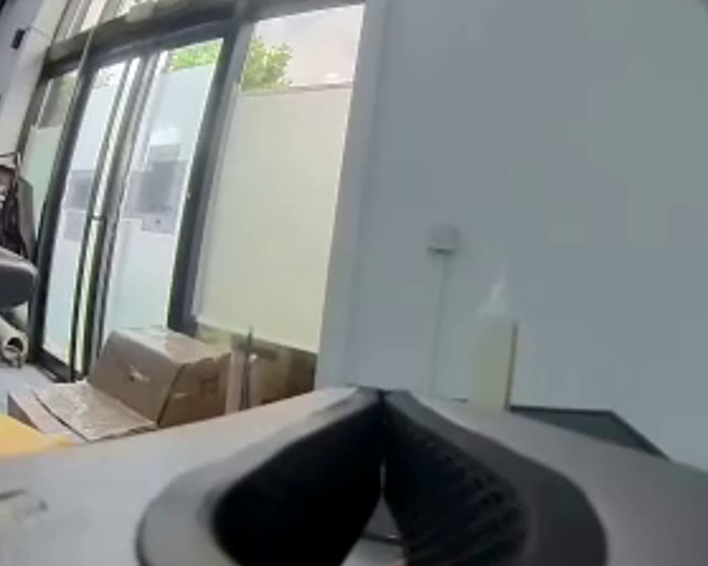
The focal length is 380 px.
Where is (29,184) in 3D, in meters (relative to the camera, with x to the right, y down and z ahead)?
(-2.482, -0.636, 2.395)

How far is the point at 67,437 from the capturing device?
1.037 meters

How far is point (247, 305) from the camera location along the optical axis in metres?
1.837

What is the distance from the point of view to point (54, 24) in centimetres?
277.0

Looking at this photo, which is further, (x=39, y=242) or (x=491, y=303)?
(x=39, y=242)

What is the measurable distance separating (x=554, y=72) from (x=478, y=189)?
0.472 metres

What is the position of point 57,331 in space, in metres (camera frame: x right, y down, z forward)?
(-2.167, 0.428, 2.505)

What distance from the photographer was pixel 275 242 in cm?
177.8

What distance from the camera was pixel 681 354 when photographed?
888mm

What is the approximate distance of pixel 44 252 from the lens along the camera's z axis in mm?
2517

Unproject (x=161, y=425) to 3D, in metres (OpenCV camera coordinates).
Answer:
(-0.677, 0.517, 1.298)

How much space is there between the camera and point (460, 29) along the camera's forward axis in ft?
3.685

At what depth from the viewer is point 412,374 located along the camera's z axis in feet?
3.902

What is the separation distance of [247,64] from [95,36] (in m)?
1.776

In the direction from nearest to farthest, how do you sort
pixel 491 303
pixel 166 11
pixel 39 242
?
pixel 491 303 → pixel 166 11 → pixel 39 242

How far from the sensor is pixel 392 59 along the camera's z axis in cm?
122.0

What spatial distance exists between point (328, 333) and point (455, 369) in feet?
1.382

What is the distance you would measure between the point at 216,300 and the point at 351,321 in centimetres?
93.4

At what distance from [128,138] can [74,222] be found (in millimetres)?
762

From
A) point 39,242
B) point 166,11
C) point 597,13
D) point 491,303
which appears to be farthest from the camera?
point 39,242

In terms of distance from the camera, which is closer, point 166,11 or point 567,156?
point 567,156

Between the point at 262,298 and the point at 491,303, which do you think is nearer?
the point at 491,303

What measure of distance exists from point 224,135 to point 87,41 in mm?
2003
